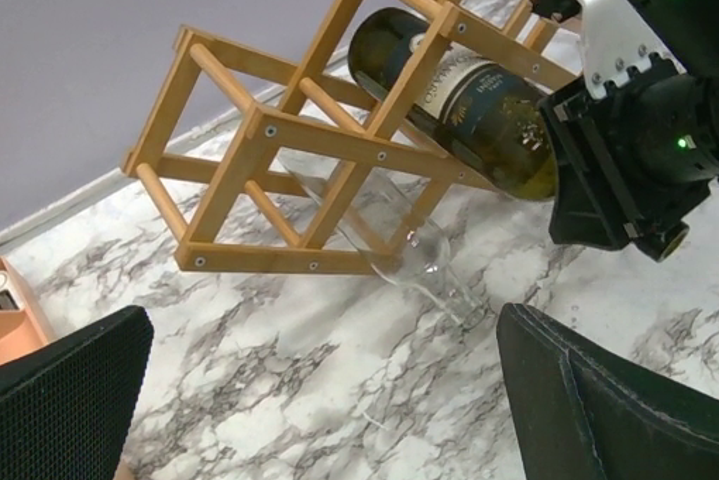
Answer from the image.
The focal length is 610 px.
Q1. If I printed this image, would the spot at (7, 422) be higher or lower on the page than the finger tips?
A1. lower

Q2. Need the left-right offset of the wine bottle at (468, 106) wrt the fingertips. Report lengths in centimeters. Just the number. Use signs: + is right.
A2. 9.1

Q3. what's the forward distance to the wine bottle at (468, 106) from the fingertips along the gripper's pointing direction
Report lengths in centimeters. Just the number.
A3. 26.5

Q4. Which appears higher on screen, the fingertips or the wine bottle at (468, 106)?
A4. the wine bottle at (468, 106)

